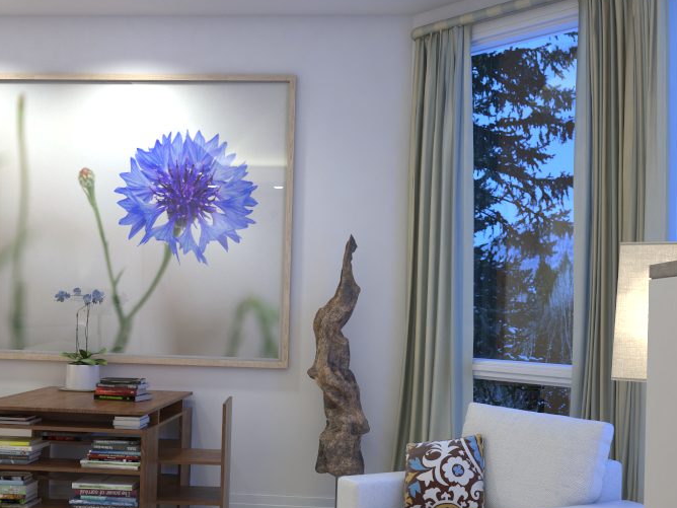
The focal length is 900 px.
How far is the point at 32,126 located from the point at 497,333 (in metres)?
2.55

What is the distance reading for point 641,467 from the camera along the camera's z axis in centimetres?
321

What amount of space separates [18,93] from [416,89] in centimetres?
203

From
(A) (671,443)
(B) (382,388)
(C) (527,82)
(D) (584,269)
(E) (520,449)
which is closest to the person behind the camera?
(A) (671,443)

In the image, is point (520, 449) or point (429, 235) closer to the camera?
point (520, 449)

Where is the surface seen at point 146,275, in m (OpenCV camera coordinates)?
(-0.97, 0.11, 4.50)

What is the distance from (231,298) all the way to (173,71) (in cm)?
119

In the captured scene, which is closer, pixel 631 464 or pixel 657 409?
pixel 657 409

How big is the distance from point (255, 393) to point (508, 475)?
1.77 metres

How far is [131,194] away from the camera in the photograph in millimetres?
4530

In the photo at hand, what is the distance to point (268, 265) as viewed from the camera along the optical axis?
4.47 meters

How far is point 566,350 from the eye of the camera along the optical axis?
386cm

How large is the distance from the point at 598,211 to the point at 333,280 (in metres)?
1.36

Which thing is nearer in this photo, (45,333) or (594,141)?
(594,141)

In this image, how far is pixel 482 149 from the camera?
168 inches

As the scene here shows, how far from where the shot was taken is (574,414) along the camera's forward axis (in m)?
3.67

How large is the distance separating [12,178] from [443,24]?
2285 millimetres

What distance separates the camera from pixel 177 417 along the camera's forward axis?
4.46 metres

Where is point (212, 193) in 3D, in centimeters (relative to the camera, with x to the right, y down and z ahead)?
(-64, -30, 451)

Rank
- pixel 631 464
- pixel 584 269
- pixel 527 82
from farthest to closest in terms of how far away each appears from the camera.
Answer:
pixel 527 82 → pixel 584 269 → pixel 631 464

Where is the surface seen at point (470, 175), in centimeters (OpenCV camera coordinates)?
(61, -36, 418)

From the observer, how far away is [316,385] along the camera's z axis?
4431 mm

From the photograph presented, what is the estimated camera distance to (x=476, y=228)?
425 centimetres
